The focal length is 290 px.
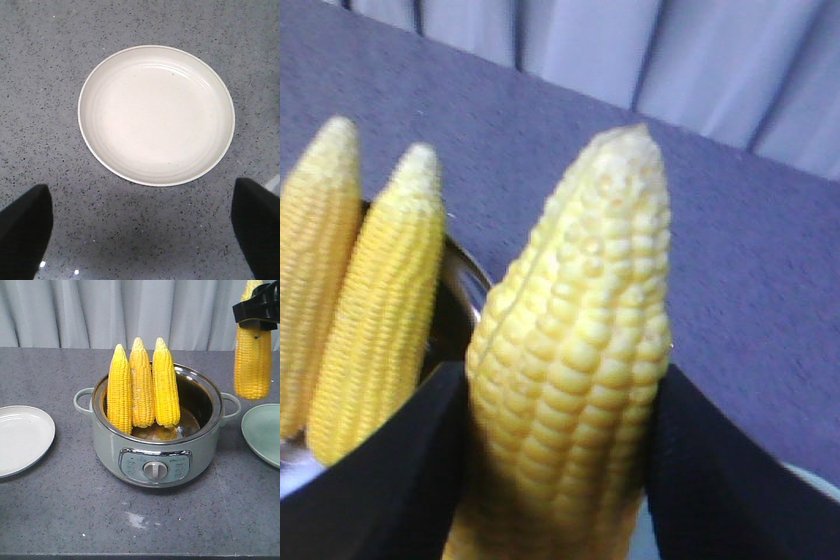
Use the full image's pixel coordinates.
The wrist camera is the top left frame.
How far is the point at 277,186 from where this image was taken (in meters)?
0.362

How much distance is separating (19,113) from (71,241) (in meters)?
0.174

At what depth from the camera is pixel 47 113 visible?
0.379m

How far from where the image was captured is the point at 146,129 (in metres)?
0.366

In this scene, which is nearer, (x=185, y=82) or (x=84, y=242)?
(x=84, y=242)

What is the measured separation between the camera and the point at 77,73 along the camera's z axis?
0.403 meters

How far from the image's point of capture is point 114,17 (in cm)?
44.6

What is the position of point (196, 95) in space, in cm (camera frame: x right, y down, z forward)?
(7.6, -6.0, 38.9)

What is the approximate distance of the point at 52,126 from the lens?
372mm

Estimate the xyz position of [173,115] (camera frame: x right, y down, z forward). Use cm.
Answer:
(4.5, -3.2, 37.7)

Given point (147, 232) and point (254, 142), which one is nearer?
point (147, 232)

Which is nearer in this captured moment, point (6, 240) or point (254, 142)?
point (6, 240)

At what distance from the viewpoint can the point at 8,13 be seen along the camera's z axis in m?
0.438

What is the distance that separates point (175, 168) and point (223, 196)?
0.216 feet

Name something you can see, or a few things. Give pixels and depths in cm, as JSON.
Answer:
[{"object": "white plate", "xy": [157, 114], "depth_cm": 37.6}]

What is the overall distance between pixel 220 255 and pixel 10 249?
0.942 ft

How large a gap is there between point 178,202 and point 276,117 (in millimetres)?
184

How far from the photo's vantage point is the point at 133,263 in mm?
318
